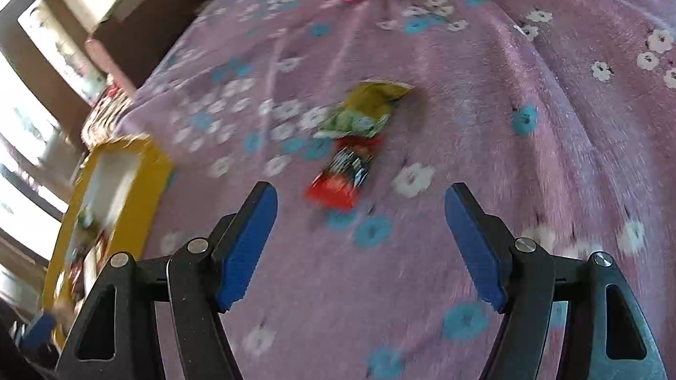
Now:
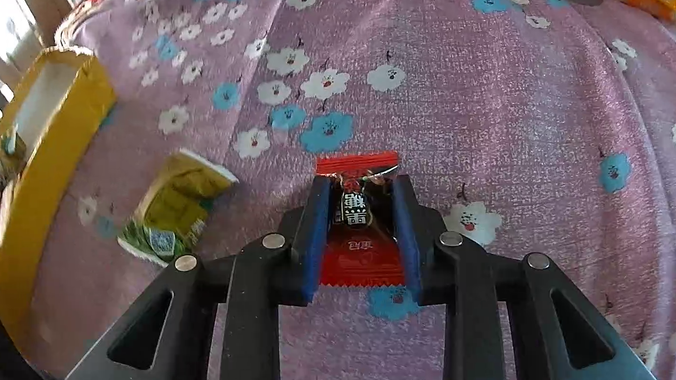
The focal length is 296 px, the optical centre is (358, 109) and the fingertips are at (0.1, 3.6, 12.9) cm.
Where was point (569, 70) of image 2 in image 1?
[482, 55]
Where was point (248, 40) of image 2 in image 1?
[258, 102]
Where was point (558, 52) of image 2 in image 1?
[471, 45]
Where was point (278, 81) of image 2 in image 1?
[283, 124]
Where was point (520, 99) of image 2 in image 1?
[437, 89]
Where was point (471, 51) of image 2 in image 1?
[404, 67]
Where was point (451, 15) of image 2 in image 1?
[389, 44]
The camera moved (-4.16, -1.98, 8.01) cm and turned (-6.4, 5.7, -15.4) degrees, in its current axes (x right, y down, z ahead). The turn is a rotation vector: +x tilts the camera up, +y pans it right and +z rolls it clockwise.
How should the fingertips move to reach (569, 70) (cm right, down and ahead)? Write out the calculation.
In image 1: (482, 55)
Lens distortion: too large to triangulate
Depth: about 15.1 cm
Right of the camera: about 13.3 cm
Down from the camera: about -2.5 cm
Offset = (right, down, depth) - fingertips = (13.3, -2.5, 15.1) - (0.1, 3.6, 12.9) = (13.2, -6.1, 2.2) cm
Between the fingers? no
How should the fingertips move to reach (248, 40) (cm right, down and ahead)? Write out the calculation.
In image 1: (258, 102)
Lens distortion: too large to triangulate
Depth: about 19.9 cm
Right of the camera: about -8.0 cm
Down from the camera: about -5.0 cm
Offset = (right, down, depth) - fingertips = (-8.0, -5.0, 19.9) - (0.1, 3.6, 12.9) = (-8.1, -8.6, 7.0) cm
Between the fingers? no
